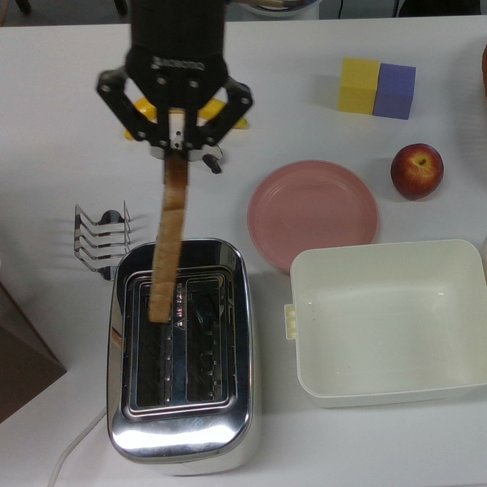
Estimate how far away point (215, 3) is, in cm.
45.5
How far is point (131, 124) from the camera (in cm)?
51.2
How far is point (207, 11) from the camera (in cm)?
45.4
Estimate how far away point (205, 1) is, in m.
0.45
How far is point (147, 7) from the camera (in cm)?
44.5
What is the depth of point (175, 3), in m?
0.44
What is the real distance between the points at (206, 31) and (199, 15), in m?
0.01
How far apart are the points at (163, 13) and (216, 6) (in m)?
0.04
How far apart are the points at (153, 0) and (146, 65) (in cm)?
6.1
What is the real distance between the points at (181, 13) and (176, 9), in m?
0.005
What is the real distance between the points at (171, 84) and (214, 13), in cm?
7.3
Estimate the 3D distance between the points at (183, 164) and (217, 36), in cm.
12.4
